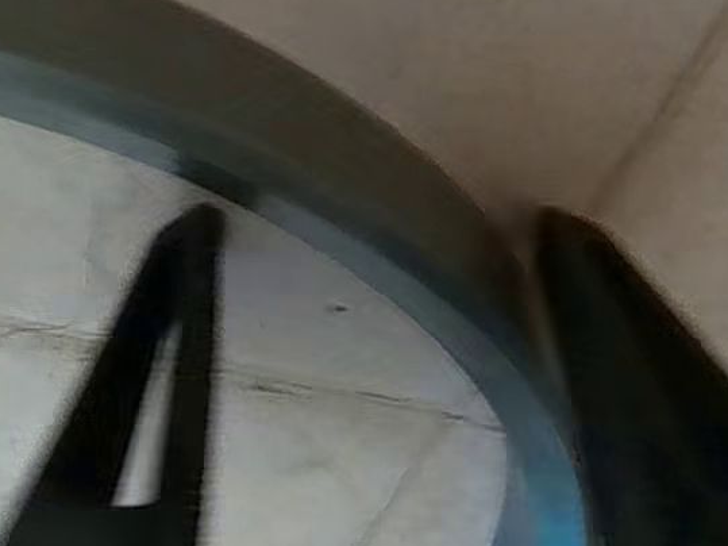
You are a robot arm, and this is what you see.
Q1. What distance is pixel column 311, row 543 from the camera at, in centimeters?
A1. 14.4 cm

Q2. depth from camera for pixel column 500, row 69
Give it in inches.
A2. 4.1 in

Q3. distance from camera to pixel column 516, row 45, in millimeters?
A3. 101 mm

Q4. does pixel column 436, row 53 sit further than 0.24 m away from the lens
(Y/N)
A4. N

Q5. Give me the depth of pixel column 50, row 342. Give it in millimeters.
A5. 121 mm

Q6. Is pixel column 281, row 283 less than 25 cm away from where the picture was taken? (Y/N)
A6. Y

